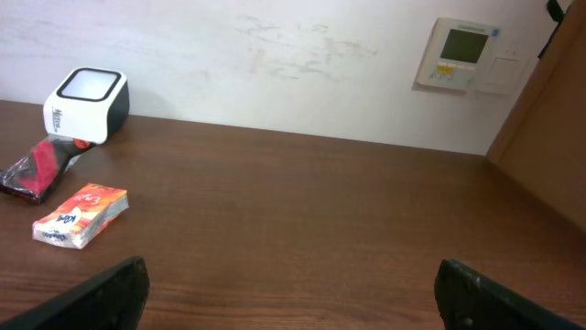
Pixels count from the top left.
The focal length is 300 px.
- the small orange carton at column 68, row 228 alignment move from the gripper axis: 0.214 meters to the left and 0.102 meters down
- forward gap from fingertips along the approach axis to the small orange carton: 0.157 meters
